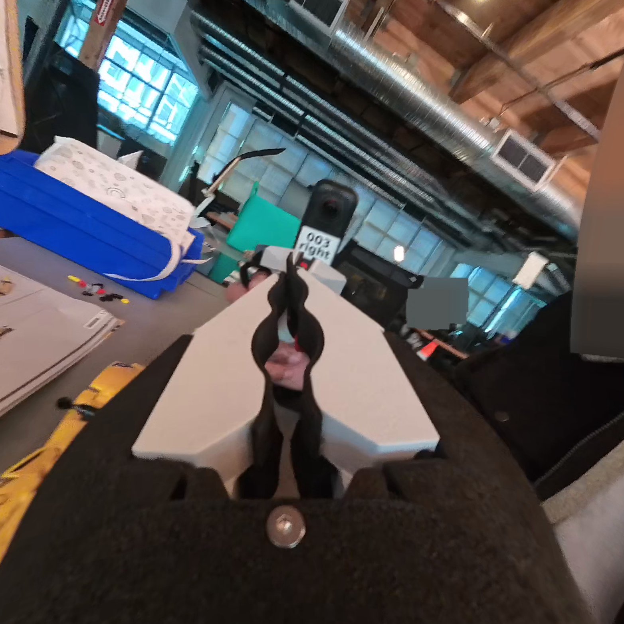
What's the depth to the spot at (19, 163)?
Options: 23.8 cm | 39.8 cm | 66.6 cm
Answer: 39.8 cm
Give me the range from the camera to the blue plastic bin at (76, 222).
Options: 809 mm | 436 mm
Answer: 436 mm
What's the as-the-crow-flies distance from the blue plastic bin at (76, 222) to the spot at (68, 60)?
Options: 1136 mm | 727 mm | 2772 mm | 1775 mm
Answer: 1136 mm
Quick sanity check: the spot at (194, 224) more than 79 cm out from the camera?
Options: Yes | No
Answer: Yes
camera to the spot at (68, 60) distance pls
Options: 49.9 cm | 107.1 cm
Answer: 107.1 cm
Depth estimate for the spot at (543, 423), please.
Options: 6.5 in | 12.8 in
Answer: 12.8 in
